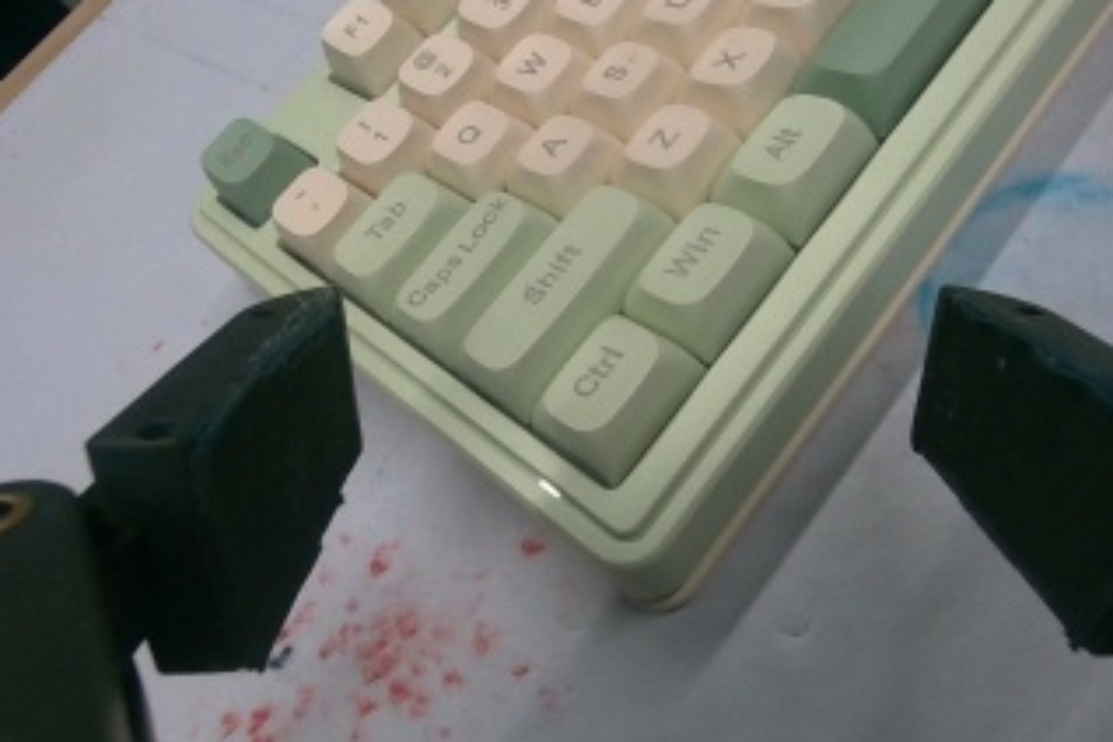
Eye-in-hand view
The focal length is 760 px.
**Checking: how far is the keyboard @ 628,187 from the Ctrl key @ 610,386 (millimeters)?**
Estimated: 40 mm.

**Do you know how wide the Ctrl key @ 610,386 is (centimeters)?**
2.2 cm, roughly.

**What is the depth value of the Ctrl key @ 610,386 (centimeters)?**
10.9 cm.

